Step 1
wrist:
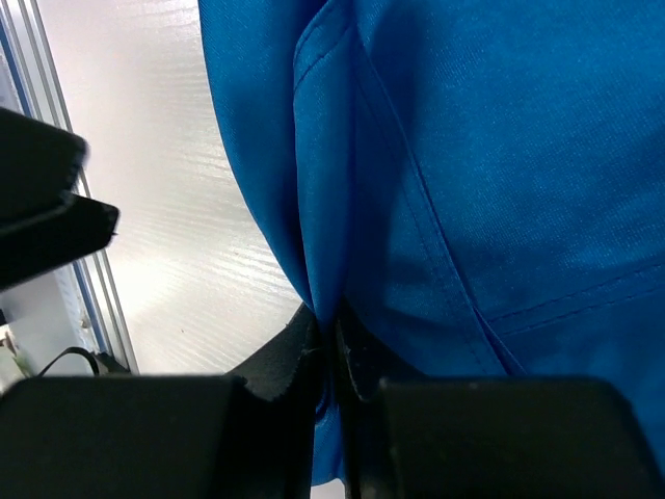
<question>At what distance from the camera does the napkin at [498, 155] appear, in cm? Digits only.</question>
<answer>10</answer>
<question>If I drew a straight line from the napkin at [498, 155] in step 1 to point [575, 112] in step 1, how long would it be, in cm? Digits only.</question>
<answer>2</answer>
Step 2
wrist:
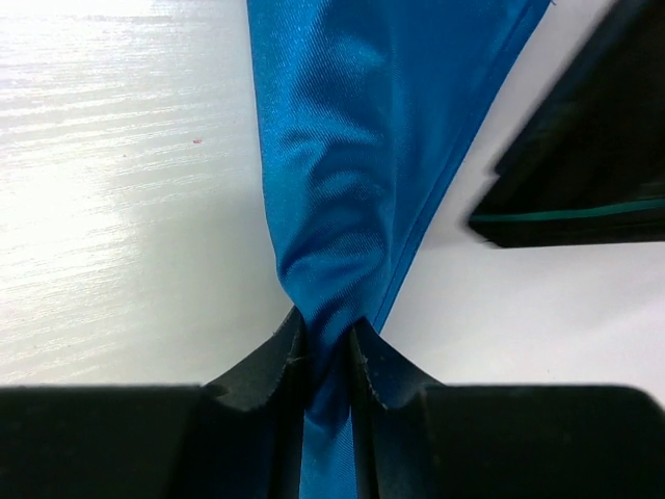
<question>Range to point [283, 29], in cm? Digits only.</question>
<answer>11</answer>
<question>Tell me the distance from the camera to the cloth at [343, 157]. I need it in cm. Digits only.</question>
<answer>12</answer>
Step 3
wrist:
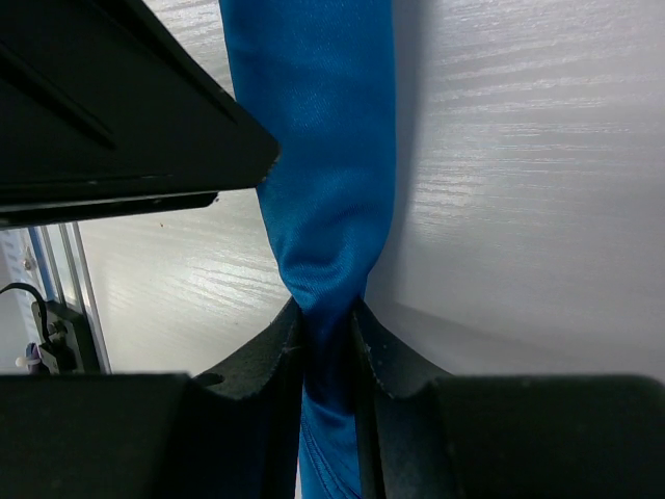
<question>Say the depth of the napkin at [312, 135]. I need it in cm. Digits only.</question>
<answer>12</answer>
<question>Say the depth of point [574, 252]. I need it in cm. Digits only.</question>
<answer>11</answer>
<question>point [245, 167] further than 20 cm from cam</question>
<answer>no</answer>
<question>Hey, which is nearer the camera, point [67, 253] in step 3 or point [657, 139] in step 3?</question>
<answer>point [657, 139] in step 3</answer>
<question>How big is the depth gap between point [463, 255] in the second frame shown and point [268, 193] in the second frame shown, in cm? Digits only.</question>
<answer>5</answer>
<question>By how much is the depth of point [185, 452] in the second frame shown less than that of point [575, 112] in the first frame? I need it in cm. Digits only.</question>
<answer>5</answer>
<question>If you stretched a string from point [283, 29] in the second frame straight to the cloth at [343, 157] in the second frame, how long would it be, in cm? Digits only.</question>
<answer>4</answer>
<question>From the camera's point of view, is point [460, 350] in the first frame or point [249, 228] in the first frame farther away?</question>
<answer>point [249, 228] in the first frame</answer>
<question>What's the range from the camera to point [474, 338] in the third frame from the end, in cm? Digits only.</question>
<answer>12</answer>
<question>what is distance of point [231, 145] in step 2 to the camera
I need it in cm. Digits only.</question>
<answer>13</answer>
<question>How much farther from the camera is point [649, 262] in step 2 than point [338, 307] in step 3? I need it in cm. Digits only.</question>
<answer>10</answer>
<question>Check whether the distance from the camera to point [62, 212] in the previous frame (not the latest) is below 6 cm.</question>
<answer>no</answer>
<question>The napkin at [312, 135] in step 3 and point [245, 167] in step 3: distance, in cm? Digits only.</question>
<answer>3</answer>
